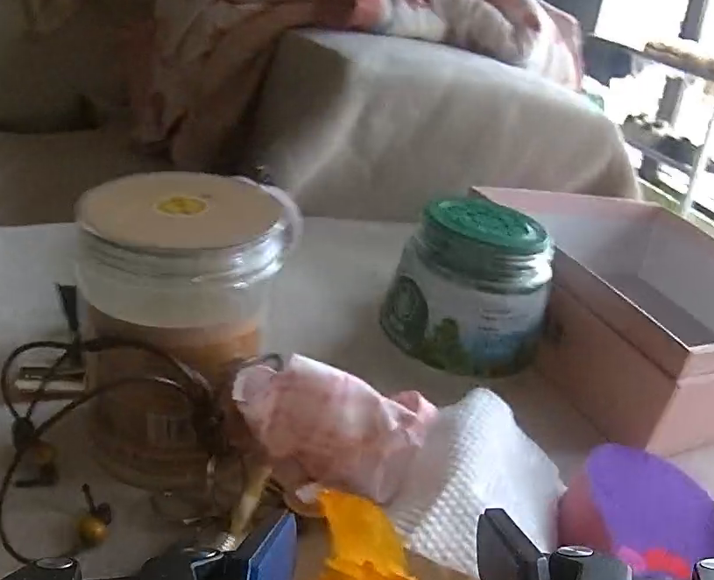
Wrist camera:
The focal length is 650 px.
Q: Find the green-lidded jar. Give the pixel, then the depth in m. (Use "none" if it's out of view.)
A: (x=470, y=291), 0.299 m
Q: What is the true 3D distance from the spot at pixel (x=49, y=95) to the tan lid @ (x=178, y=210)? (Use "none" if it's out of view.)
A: about 0.808 m
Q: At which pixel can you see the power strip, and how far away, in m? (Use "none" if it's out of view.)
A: none
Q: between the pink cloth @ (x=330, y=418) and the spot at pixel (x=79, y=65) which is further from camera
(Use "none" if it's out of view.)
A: the spot at pixel (x=79, y=65)
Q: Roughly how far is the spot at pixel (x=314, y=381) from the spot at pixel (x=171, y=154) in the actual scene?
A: about 0.650 m
